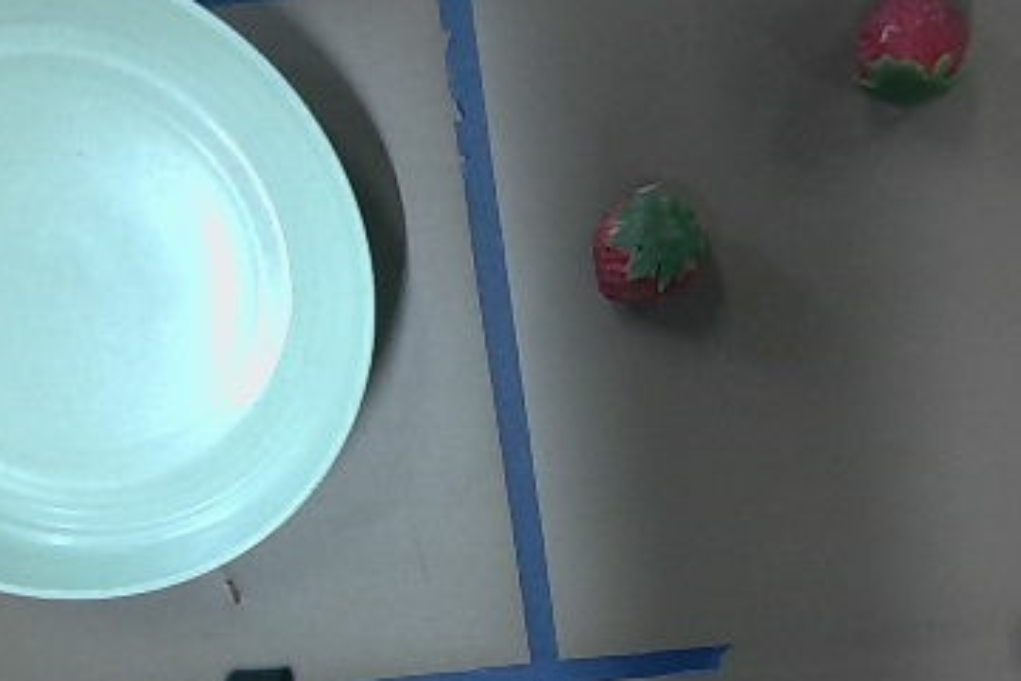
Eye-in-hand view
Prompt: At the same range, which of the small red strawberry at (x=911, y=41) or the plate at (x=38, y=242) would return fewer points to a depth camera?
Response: the small red strawberry

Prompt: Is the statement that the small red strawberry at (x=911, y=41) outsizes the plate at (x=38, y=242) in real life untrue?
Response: yes

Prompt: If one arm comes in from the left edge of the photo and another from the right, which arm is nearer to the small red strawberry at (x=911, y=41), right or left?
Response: right

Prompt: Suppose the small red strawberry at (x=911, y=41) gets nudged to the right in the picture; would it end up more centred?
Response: no

